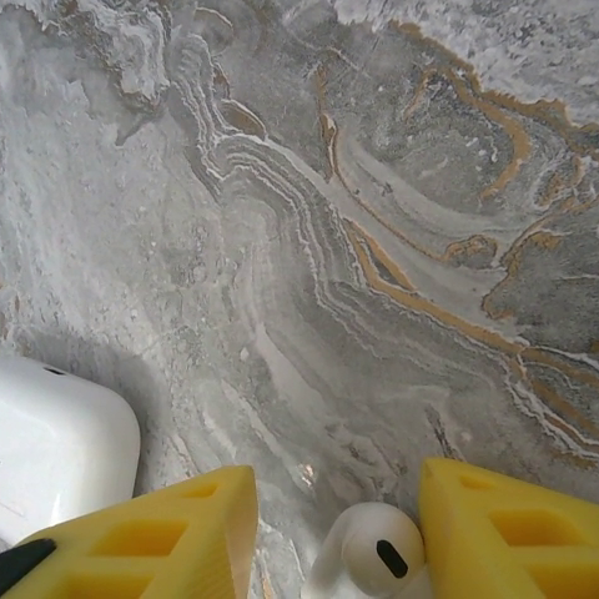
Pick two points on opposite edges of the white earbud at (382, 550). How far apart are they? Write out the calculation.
Real size ~ 2.0 cm
Edge pixels: (320, 550), (424, 550)
Size in the image = 424 - 320 = 104 px
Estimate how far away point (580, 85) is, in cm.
8.7
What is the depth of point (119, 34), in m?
0.139
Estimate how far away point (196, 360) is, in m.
0.121
